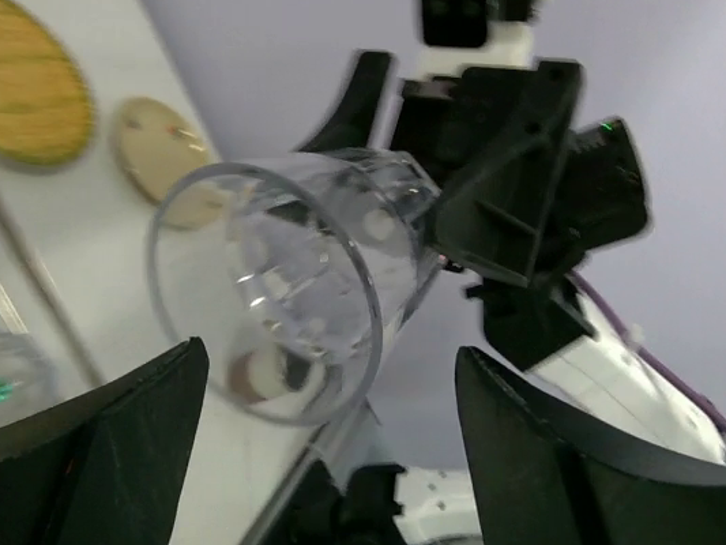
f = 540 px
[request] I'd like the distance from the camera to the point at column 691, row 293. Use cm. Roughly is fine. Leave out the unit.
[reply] 69
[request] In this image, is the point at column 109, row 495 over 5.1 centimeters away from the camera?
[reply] Yes.
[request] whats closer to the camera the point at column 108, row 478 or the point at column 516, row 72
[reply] point at column 108, row 478
